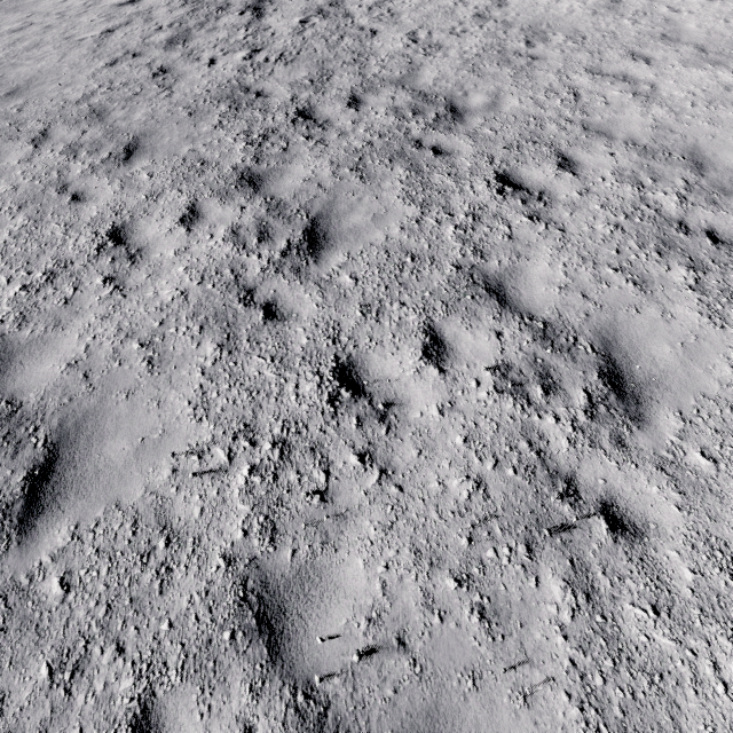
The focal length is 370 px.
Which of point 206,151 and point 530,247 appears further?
point 206,151

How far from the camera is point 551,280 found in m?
4.59

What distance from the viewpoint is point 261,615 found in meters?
2.95

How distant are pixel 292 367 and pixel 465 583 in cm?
265

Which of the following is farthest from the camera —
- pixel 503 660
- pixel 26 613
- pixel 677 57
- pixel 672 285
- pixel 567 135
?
pixel 677 57

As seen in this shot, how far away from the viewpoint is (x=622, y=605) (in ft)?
9.71

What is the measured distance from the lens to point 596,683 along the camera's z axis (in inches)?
108

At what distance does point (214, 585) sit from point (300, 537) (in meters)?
0.78

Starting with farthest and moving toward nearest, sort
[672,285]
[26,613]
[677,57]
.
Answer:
[677,57], [672,285], [26,613]

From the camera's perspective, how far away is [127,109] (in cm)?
727

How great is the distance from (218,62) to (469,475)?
10437mm

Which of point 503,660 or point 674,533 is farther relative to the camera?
point 674,533

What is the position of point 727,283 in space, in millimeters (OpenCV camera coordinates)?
(4367, -1004, 4430)

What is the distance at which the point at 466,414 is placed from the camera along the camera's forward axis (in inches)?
148

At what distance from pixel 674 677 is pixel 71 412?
228 inches

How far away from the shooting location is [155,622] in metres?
2.95

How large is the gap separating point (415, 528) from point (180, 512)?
2.14 m

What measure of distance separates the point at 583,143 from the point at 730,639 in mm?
6634

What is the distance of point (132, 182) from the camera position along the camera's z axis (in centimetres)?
591

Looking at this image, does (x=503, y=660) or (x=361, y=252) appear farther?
(x=361, y=252)

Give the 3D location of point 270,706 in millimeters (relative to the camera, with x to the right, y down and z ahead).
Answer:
(-699, 2481, 2678)

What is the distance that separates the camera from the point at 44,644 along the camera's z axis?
2881 millimetres

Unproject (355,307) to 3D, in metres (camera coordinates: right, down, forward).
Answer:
(-0.13, -0.72, 4.48)
